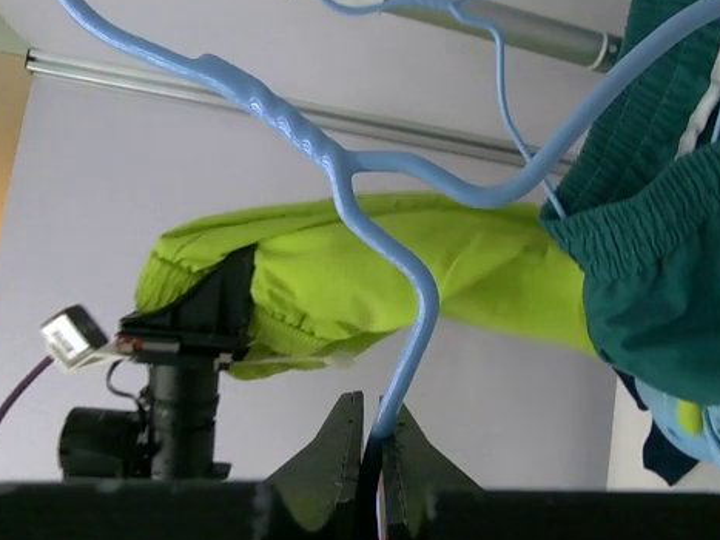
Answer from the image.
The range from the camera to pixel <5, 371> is 32 inches.
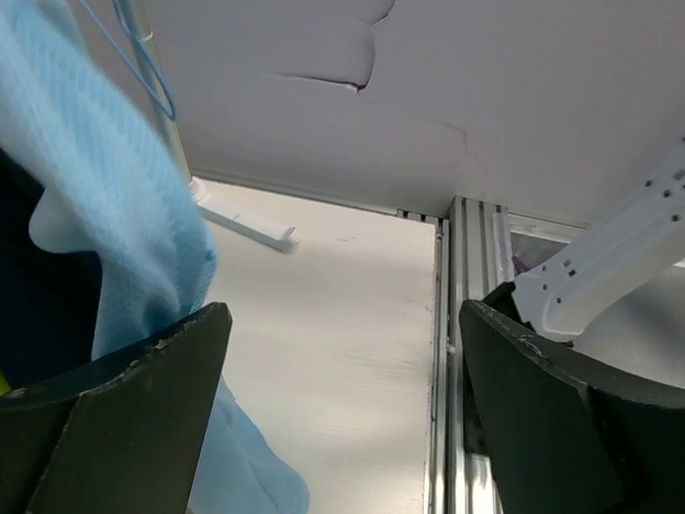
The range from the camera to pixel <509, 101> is 23 inches.
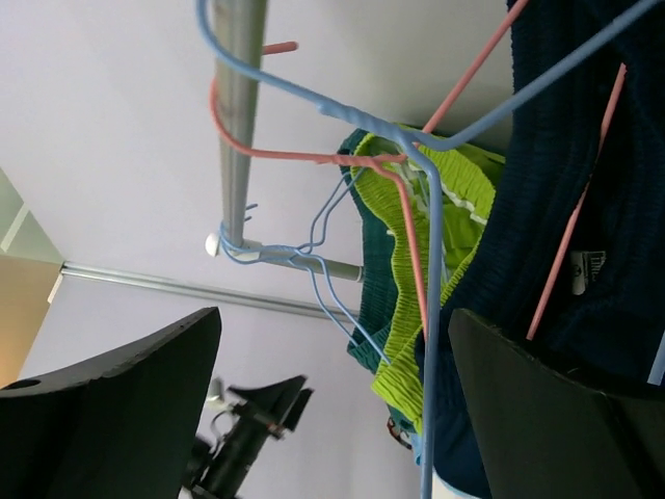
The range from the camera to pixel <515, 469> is 3 inches.
